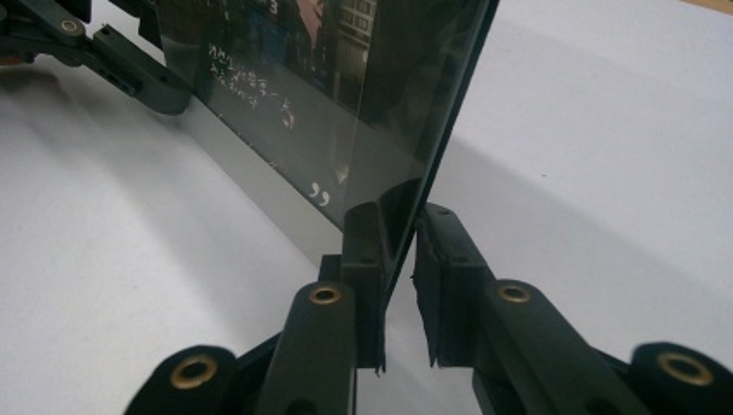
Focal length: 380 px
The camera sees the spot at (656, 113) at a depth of 0.211 metres.
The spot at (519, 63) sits 0.242 metres from the camera.
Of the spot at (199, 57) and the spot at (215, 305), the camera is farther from the spot at (199, 57).
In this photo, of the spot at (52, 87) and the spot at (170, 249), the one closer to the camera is the spot at (170, 249).
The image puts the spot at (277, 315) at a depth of 0.136 metres.
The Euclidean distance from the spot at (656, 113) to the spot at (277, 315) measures 0.230 metres.
